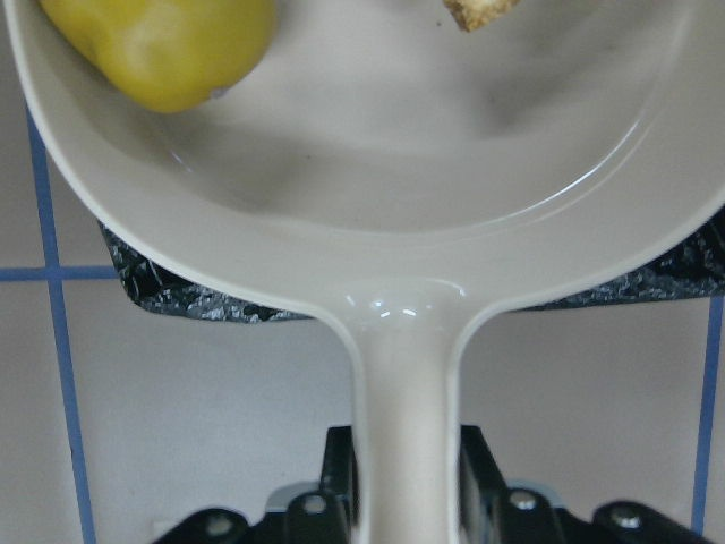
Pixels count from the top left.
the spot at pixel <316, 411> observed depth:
15.5 inches
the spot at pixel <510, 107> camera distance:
7.2 inches
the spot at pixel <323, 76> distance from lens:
7.2 inches
